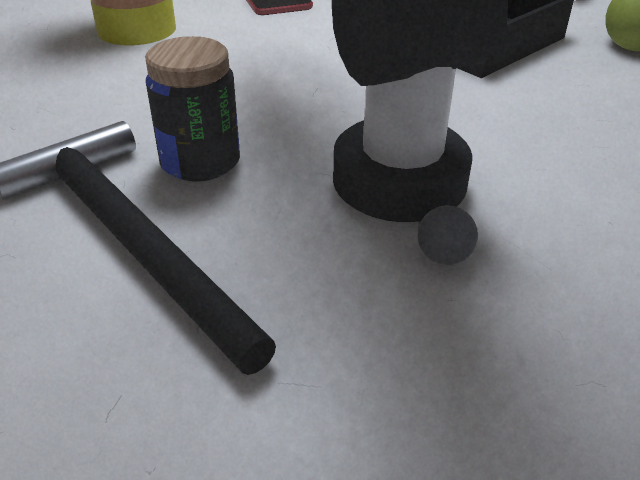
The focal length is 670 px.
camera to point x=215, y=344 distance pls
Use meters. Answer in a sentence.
The camera is 0.388 m from point x=215, y=344.
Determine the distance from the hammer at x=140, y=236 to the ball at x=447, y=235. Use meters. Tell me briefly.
Approximately 0.200 m.
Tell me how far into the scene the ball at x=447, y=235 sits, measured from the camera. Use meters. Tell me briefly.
0.428 m from the camera.
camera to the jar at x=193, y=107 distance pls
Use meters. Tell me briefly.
0.482 m from the camera.
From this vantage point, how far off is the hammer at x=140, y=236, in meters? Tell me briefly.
0.438 m or so.
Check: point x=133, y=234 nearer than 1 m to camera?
Yes
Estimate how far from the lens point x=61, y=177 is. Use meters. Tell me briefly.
Looks like 0.512 m.
